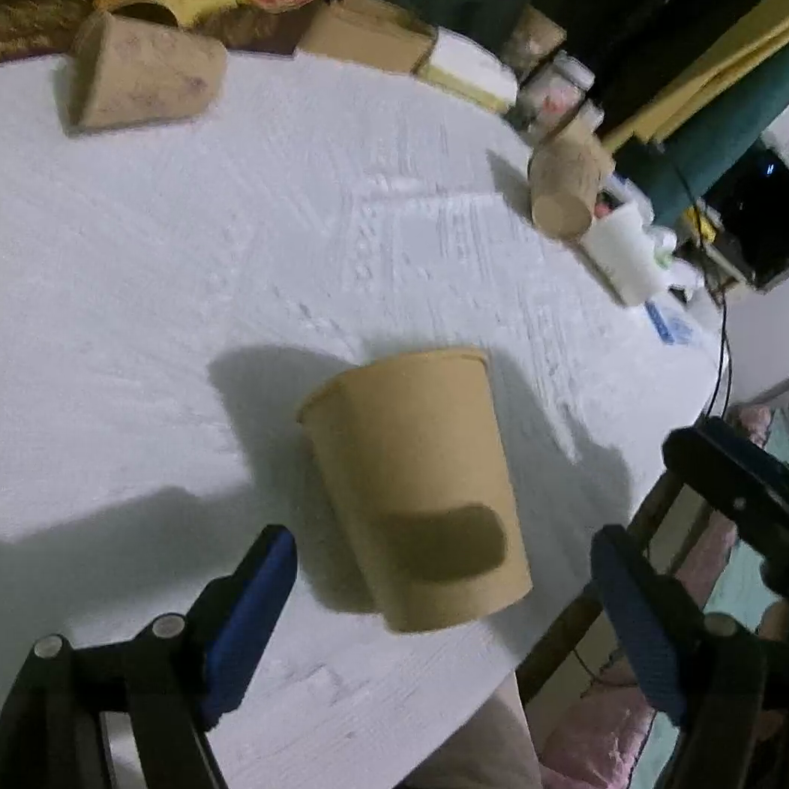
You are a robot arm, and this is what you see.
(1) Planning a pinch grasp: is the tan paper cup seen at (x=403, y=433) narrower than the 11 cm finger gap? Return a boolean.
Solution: true
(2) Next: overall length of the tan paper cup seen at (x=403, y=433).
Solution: approximately 8.1 cm
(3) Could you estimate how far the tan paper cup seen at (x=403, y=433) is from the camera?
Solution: approximately 13.1 cm
